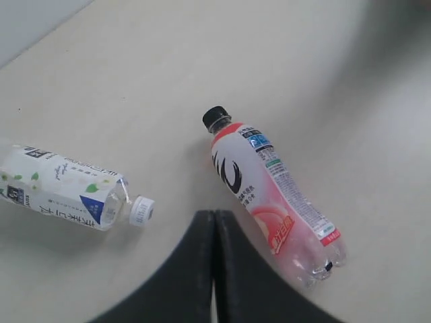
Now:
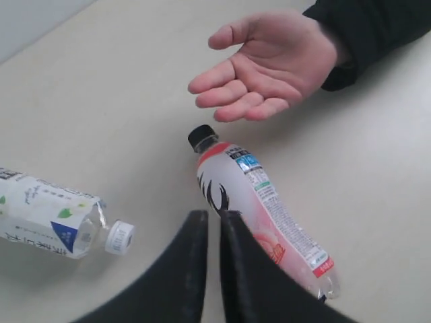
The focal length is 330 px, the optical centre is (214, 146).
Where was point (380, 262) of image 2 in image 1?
[386, 234]
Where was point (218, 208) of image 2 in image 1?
[231, 184]
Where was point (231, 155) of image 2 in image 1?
[243, 134]
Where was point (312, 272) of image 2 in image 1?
[320, 241]
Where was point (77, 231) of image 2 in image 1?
[103, 204]
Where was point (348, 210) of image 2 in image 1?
[356, 186]
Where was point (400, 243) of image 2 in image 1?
[406, 217]
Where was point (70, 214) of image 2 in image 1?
[97, 189]
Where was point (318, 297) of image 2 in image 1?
[325, 265]
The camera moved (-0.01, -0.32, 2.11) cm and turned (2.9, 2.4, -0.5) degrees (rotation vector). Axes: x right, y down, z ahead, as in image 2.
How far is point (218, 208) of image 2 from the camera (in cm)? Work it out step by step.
Same point in image 1: (231, 184)
Lens distortion: small
Corrected for the turn = (231, 184) rotated by (-2.9, -2.4, 0.5) degrees = (217, 201)
Shift in y = 201 - 208 = -7 px, too small to triangulate
Depth by eye ≈ 32.2 cm
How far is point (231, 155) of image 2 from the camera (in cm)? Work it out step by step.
Same point in image 1: (243, 134)
Lens distortion: small
Corrected for the turn = (243, 134) rotated by (-2.9, -2.4, 0.5) degrees = (229, 151)
Shift in y = 151 - 155 = -4 px, too small to triangulate
Depth by eye ≈ 32.5 cm
